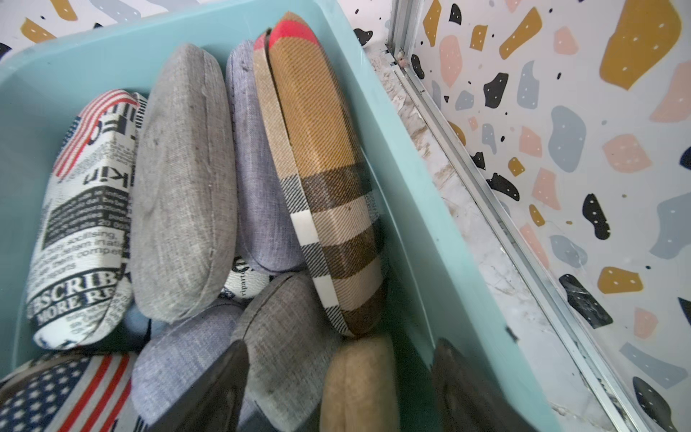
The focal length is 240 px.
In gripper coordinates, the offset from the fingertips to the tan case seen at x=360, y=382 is 1cm right, 2cm down and 0cm forward.
